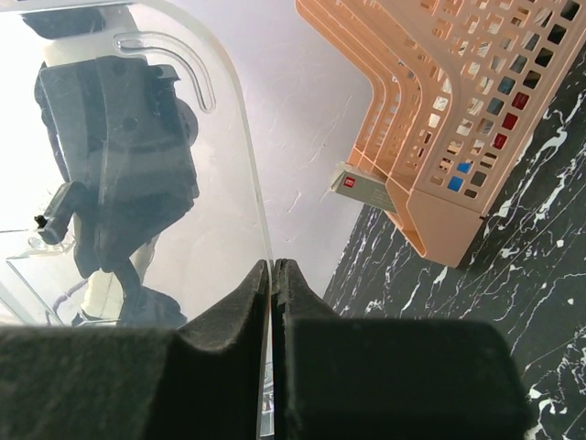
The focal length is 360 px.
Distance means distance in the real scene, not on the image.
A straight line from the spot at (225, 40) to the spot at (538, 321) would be 27.1 inches long.
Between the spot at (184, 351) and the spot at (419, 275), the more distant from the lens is the spot at (419, 275).
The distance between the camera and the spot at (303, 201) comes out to 32.4 inches.
